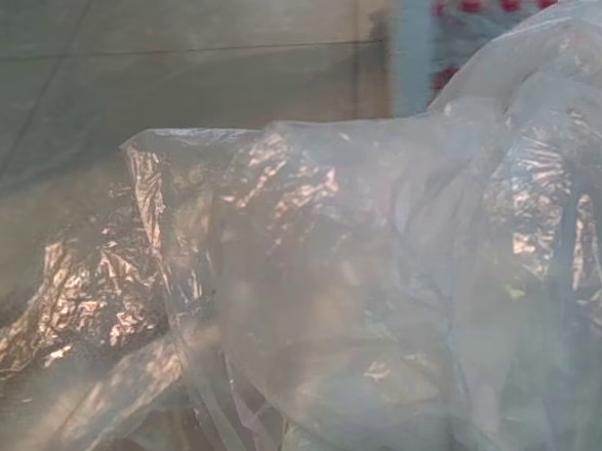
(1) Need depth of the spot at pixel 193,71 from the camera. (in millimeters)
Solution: 1348 mm.
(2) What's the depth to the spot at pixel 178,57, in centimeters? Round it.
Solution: Roughly 138 cm.
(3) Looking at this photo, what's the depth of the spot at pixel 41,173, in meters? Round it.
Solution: It's 1.19 m away.
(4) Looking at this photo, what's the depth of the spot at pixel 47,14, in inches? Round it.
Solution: Depth: 61 in.
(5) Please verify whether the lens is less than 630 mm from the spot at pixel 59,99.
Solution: No
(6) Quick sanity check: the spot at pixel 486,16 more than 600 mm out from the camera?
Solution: Yes
